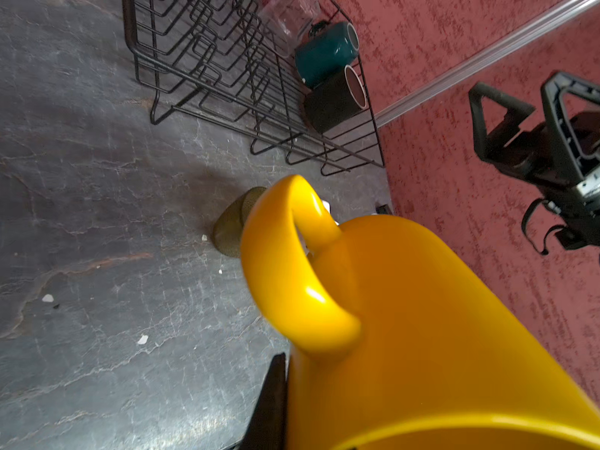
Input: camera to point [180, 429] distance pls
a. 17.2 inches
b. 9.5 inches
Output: b.
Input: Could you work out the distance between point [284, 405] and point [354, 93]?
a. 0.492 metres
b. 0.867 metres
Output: a.
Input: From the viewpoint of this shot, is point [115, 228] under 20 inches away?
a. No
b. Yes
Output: b.
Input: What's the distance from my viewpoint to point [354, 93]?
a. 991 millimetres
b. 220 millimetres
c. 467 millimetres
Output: c.
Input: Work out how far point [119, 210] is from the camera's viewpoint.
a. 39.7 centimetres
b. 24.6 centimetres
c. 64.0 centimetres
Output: b.
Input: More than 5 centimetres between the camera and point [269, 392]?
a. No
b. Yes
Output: b.
